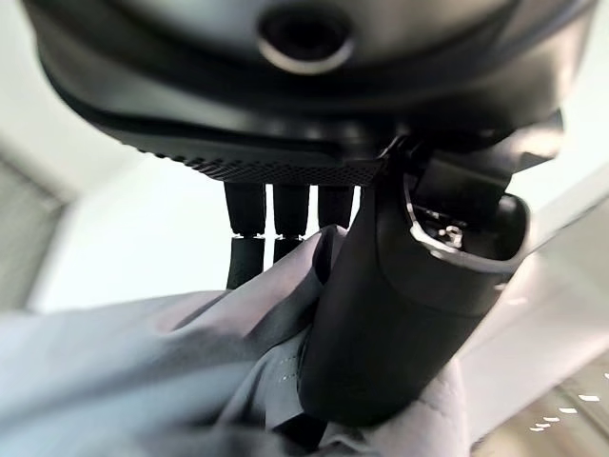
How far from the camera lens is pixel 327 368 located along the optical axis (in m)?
0.079

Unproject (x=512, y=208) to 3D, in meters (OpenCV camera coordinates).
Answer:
(0.044, -0.007, 0.065)

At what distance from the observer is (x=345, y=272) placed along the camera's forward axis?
0.234ft

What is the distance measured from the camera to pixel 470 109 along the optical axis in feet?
0.171

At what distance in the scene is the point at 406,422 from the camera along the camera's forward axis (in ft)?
0.259

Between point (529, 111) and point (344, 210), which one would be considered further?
point (344, 210)

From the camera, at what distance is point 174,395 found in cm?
10.0

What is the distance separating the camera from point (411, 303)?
2.42 inches

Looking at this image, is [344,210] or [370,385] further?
[344,210]

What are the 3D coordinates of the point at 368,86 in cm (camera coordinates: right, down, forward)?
(0.8, -2.6, 4.9)

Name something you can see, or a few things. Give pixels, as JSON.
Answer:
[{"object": "grey garment", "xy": [123, 362]}]

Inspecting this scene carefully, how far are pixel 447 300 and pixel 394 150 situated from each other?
0.034 metres

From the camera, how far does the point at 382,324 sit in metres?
0.066

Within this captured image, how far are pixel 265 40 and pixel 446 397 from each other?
9.4 cm

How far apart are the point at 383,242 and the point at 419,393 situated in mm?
49

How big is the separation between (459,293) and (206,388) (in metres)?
0.083

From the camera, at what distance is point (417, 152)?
2.40 inches

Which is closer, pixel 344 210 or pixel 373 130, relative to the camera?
pixel 373 130
